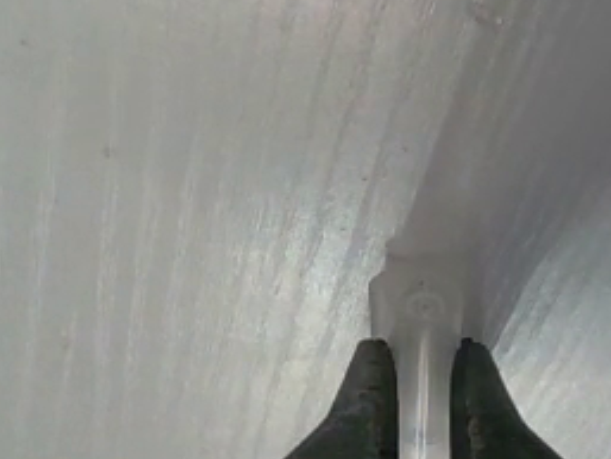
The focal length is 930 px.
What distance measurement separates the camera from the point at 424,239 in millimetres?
137

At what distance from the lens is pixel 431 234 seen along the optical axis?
0.447 feet

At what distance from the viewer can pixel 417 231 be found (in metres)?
0.137

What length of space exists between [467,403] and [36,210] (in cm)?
8.0

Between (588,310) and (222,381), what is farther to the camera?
(222,381)

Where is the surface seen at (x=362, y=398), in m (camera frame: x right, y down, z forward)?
(0.007, 0.021, 0.114)

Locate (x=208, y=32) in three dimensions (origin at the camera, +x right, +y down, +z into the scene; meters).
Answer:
(-0.012, -0.026, 0.125)

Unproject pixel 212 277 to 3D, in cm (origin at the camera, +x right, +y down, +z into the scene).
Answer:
(-1.4, 0.8, 15.4)

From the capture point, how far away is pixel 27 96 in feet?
0.461

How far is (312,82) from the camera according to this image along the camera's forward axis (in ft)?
0.412

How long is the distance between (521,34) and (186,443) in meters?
0.110

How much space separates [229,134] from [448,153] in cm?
3.1

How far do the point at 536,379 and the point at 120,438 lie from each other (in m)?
0.086

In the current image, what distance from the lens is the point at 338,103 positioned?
12.6 centimetres

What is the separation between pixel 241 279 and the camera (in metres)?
0.153

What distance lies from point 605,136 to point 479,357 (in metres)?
0.036

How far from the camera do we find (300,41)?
0.400 ft

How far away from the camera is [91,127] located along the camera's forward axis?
14.1cm

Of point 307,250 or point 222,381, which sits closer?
point 307,250

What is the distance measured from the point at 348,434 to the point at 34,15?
7.1 cm

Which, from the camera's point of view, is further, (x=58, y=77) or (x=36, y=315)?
(x=36, y=315)
